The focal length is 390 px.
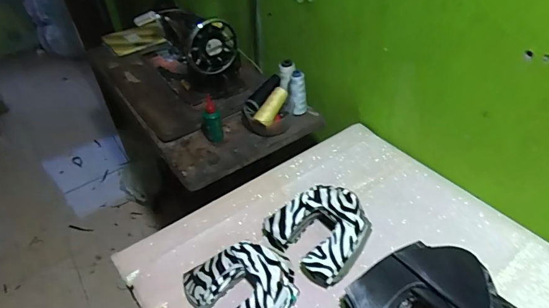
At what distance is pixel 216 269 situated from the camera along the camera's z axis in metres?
0.632

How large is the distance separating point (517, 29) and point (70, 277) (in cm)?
163.2

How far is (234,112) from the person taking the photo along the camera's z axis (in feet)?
3.246

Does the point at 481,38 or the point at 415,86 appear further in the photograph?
the point at 415,86

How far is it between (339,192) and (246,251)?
19.3 cm

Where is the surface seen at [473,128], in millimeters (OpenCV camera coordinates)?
(353, -45, 704)

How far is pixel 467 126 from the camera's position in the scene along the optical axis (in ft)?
2.333

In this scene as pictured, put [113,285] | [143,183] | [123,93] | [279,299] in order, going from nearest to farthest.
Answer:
1. [279,299]
2. [123,93]
3. [113,285]
4. [143,183]

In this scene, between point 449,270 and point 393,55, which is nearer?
point 449,270

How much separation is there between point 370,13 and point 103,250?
140.6 cm

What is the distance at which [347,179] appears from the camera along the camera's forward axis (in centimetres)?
81.5

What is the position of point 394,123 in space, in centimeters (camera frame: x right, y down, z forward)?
(26.6, -6.9, 87.6)

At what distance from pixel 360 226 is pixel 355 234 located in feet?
0.055

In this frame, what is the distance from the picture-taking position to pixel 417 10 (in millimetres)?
681

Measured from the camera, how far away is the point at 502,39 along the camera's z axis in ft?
1.902

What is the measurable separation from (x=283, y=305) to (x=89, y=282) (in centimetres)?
120.7

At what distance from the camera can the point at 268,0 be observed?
1.095 meters

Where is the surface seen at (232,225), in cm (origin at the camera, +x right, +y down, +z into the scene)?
(-7.9, 13.5, 72.6)

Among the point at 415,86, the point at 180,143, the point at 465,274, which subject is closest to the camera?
the point at 465,274

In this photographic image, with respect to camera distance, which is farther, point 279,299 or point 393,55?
point 393,55

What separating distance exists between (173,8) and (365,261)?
2.807 feet

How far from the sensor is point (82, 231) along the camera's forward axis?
1.687m

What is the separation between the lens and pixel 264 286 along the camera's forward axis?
59.5cm
